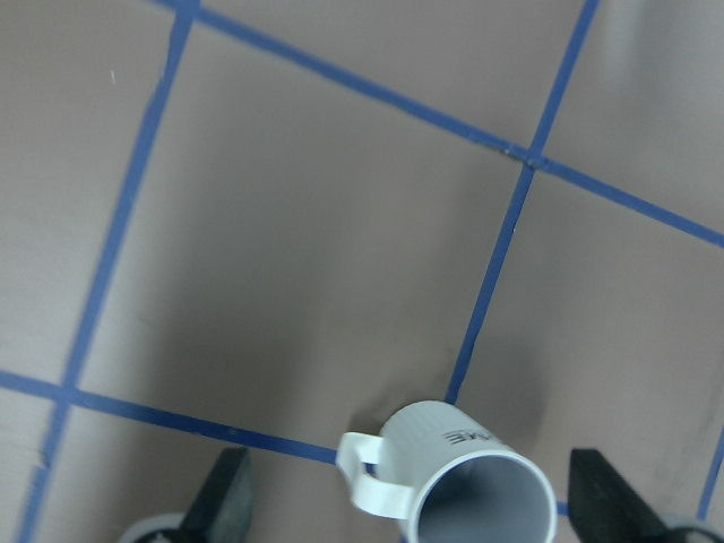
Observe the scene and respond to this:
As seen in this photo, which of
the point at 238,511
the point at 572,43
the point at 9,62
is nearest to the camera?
the point at 238,511

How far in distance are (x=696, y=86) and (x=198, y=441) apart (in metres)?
0.436

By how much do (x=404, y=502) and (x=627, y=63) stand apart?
336mm

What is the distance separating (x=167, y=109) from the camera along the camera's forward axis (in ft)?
1.034

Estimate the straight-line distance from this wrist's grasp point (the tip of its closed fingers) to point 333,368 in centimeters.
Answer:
19.4

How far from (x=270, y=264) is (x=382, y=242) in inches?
2.96

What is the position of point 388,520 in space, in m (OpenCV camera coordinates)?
(0.017, 0.174, 0.369)

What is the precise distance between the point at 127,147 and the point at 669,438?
1.461 ft

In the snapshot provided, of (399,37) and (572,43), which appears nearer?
(399,37)

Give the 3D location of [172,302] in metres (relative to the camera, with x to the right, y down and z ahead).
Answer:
(-0.119, 0.018, 0.325)

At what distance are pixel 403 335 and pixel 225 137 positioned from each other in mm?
173

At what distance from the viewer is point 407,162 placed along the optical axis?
0.349 metres

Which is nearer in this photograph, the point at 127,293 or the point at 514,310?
the point at 127,293

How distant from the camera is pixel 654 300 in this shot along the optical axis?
400 mm

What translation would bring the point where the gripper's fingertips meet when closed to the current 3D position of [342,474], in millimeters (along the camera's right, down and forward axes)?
(-28, 80, 198)

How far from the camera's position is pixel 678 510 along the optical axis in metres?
0.421

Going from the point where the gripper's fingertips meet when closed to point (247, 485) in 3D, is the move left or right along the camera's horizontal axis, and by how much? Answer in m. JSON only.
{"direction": "left", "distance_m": 0.045}

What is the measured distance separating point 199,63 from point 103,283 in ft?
0.474

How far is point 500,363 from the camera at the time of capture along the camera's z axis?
377mm

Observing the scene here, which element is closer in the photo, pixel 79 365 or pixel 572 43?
pixel 79 365

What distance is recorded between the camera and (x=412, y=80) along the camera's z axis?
34.5cm

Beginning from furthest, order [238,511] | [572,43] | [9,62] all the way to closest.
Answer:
[572,43]
[9,62]
[238,511]

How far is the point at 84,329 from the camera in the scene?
12.43 inches

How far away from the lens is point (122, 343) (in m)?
0.321

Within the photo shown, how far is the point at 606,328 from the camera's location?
393 mm

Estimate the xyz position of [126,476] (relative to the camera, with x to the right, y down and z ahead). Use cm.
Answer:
(-15.0, 12.7, 32.8)

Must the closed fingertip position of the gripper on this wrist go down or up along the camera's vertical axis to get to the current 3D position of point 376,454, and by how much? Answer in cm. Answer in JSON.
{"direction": "down", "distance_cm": 6.1}
